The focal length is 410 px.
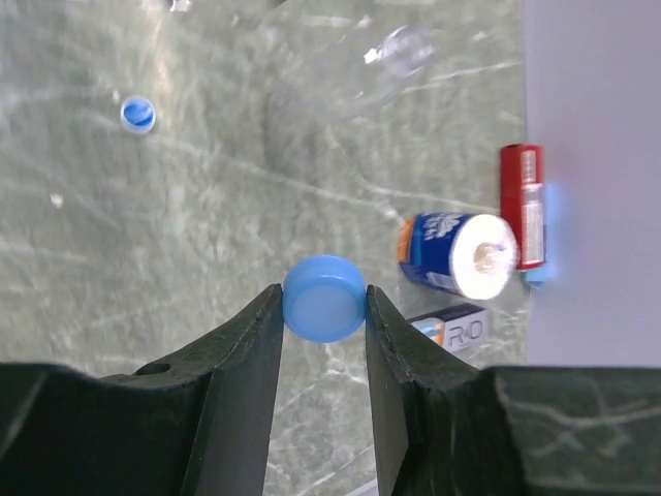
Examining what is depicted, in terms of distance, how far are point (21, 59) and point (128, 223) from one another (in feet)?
0.51

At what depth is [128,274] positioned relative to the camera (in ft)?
1.27

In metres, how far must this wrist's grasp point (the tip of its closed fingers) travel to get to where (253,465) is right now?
0.06

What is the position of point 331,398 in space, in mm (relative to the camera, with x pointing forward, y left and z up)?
(516, 9, -194)

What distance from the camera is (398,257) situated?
545mm

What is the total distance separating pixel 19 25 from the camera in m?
0.33

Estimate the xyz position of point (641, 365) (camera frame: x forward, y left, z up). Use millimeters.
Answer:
(553, -418, -165)

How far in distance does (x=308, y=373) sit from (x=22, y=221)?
0.33m

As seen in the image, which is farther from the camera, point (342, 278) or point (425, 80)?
point (425, 80)

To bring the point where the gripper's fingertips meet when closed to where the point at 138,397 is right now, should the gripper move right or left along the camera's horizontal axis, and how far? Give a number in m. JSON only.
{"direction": "left", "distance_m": 0.017}

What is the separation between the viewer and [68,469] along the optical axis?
38 millimetres

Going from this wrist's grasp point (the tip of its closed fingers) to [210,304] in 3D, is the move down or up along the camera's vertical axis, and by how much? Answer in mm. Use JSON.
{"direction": "down", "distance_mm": 44}

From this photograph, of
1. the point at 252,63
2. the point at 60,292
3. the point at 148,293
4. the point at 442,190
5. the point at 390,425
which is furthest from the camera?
the point at 442,190

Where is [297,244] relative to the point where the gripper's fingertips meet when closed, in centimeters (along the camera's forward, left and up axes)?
(32.3, 4.1, 2.0)

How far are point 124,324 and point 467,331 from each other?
0.43 metres

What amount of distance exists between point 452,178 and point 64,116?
464mm

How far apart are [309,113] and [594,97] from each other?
406 mm

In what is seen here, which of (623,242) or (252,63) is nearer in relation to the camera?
(252,63)

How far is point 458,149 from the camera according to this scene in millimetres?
581

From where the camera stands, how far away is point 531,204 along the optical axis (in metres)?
0.61

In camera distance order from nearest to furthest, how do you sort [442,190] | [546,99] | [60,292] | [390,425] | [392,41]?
[390,425] < [392,41] < [60,292] < [442,190] < [546,99]

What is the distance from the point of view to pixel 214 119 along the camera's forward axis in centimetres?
41.3

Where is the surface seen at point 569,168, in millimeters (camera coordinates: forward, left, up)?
(608, -349, 116)

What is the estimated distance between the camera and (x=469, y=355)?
63.5 centimetres

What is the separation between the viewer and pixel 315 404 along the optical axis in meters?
0.51

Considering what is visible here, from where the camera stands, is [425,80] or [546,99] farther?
[546,99]

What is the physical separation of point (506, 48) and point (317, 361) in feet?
1.75
